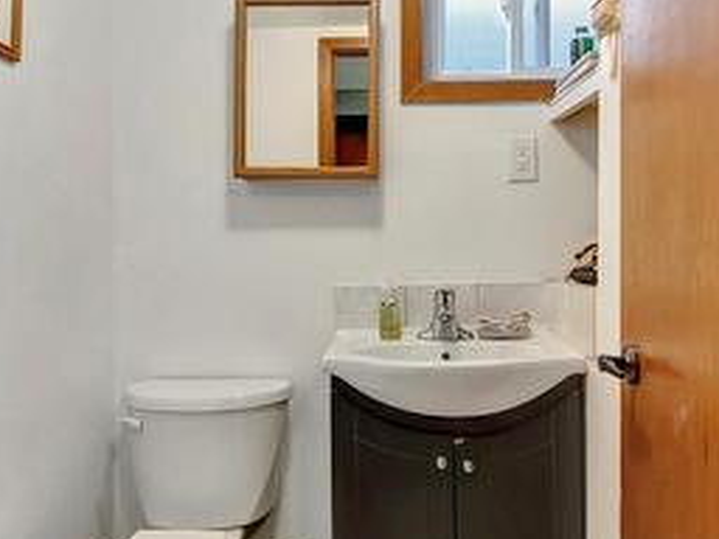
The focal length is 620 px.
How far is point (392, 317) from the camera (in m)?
1.715
